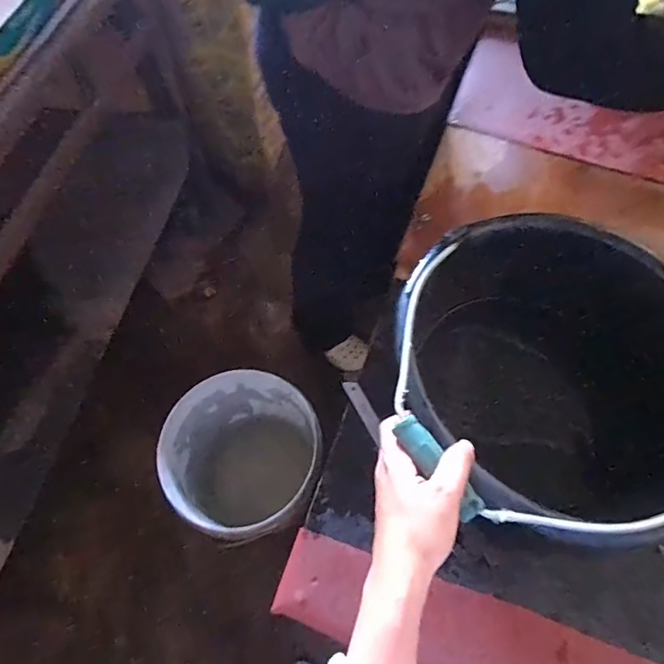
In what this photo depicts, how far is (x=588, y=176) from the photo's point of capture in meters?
0.73

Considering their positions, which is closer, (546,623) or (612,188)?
(546,623)

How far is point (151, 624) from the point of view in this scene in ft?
3.57

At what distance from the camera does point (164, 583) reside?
1.12 m

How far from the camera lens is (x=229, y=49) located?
3.887 ft

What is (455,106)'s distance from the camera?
843 millimetres

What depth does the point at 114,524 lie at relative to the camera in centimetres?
107.2

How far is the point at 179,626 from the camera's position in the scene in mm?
1111

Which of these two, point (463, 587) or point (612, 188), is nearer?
point (463, 587)

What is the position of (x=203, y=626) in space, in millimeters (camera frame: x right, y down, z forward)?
(-304, 693, 1125)

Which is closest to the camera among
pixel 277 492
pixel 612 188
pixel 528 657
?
pixel 528 657

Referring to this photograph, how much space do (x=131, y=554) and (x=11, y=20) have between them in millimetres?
1053

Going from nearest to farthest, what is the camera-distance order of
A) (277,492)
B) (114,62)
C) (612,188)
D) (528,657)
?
1. (528,657)
2. (612,188)
3. (114,62)
4. (277,492)

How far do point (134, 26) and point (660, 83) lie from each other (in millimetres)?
1009

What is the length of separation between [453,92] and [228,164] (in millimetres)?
710

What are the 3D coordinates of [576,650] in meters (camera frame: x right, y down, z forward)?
(0.252, 0.327, 0.491)

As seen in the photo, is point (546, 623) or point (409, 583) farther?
point (546, 623)

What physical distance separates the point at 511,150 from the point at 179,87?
844mm

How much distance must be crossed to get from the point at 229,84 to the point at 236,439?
90.6cm

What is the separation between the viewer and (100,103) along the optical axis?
0.99 metres

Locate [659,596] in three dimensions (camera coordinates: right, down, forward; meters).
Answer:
(0.342, 0.277, 0.499)

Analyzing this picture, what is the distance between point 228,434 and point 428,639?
744mm

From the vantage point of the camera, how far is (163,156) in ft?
3.89
